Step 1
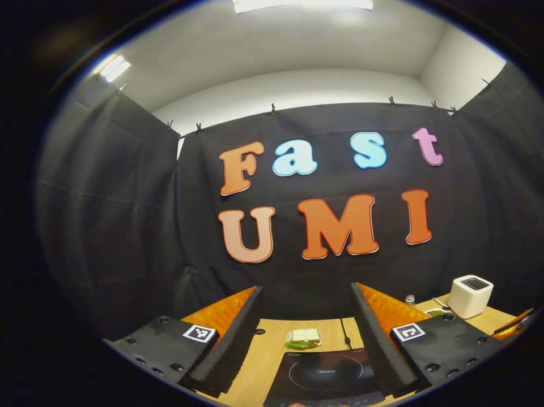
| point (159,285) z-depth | 641 mm. |
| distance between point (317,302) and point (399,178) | 737 mm. |
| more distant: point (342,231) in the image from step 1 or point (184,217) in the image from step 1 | Point (184,217) in the image from step 1. |
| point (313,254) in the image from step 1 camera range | 714 mm. |
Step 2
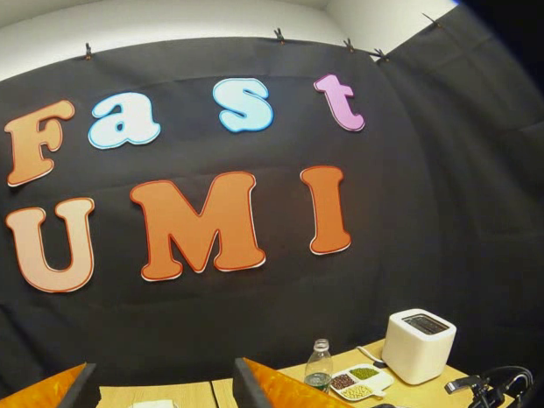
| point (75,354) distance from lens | 558 mm. |
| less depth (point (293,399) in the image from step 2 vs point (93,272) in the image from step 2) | Point (293,399) in the image from step 2. |
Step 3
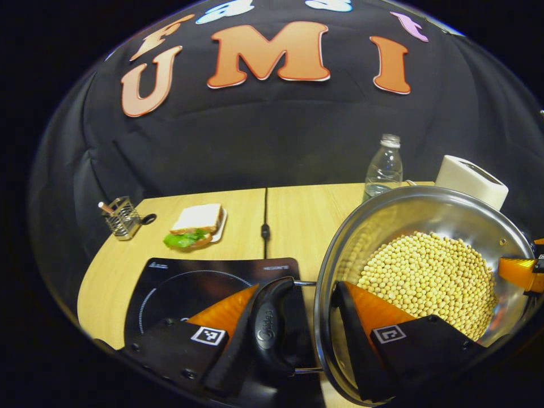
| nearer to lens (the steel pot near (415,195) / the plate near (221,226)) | The steel pot. |
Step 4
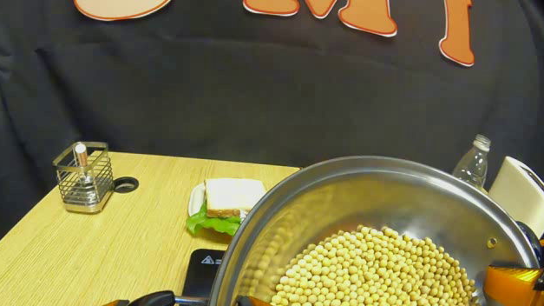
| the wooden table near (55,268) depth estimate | 251 mm. |
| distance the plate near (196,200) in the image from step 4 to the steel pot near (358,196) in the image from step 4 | 295 mm. |
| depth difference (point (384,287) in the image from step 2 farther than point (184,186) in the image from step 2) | 155 mm. |
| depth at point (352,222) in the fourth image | 224 mm. |
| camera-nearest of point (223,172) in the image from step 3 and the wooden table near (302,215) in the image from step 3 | The wooden table near (302,215) in the image from step 3. |
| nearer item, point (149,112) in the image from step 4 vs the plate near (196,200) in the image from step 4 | The plate near (196,200) in the image from step 4. |
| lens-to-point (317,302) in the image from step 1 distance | 697 mm. |
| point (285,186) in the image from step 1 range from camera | 788 mm. |
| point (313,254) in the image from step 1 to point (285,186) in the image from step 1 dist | 354 mm. |
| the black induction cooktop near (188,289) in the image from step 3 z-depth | 206 mm. |
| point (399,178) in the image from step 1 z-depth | 627 mm. |
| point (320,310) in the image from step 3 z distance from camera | 89 mm. |
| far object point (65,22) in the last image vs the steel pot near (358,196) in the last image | Point (65,22) in the last image. |
